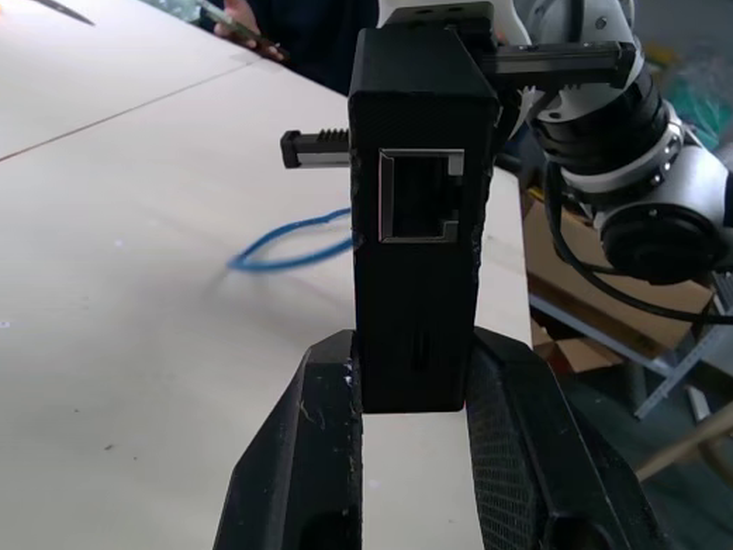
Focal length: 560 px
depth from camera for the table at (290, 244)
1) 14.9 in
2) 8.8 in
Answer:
1
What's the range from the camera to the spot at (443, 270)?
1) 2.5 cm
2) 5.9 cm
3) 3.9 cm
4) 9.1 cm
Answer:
4
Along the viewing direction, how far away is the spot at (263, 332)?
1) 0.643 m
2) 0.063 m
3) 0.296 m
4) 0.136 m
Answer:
3
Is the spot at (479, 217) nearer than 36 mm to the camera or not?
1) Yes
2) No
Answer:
2
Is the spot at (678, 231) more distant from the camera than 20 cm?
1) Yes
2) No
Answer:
1
